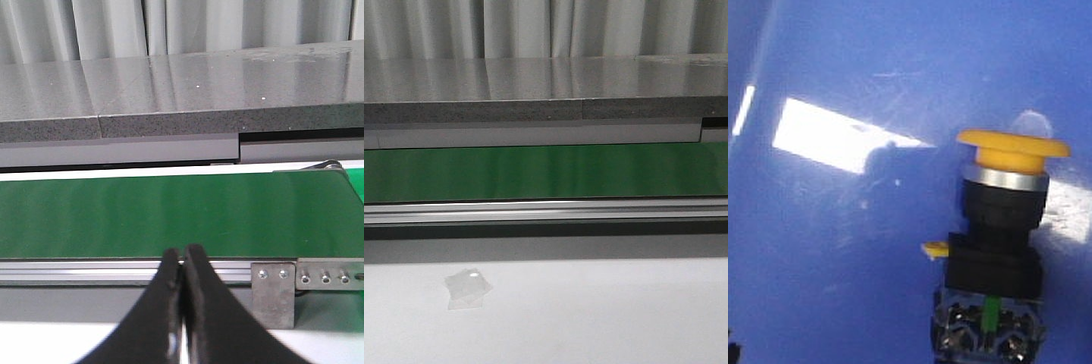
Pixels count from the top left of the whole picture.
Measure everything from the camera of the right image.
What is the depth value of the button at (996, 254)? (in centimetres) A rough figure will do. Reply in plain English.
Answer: The button at (996, 254) has a depth from the camera of 22 centimetres.
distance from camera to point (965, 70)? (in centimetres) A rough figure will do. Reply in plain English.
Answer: Relative to the camera, point (965, 70) sits at a depth of 25 centimetres.
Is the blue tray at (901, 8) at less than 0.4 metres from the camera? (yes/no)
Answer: yes
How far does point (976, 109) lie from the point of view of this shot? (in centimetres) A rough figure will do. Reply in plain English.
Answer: From the viewpoint of this photo, point (976, 109) is 25 centimetres away.
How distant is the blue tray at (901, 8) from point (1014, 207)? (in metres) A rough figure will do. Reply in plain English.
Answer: Taking depth into account, point (1014, 207) and the blue tray at (901, 8) are 0.09 metres apart.
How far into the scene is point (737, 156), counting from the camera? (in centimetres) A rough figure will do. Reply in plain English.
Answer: In camera coordinates, point (737, 156) has a depth of 25 centimetres.
